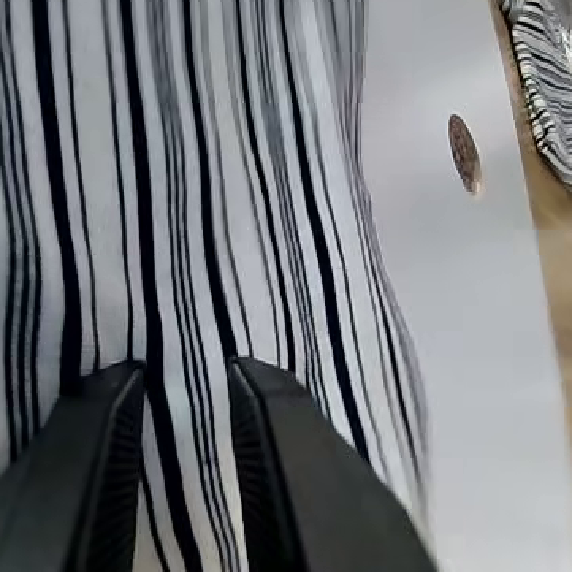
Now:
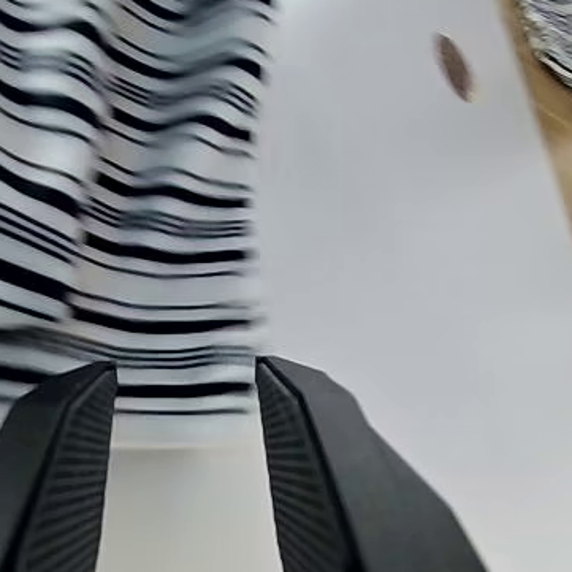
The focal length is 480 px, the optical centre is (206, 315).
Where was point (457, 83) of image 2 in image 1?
[467, 170]
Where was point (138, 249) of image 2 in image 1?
moved
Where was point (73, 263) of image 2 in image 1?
moved
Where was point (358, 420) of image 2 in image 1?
on the gripper
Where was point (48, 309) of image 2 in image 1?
moved
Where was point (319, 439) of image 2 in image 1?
on the gripper
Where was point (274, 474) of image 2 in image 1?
on the gripper
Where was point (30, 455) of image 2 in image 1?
on the gripper
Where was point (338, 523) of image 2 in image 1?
on the gripper
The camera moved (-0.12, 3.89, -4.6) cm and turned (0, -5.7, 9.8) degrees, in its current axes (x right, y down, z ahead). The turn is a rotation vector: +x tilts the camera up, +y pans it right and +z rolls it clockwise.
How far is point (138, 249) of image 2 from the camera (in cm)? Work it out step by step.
In image 1: it moved, so can't triangulate
Estimated depth ≈ 13.1 cm
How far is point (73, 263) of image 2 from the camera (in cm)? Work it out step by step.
In image 1: it moved, so can't triangulate
Estimated depth ≈ 11.3 cm
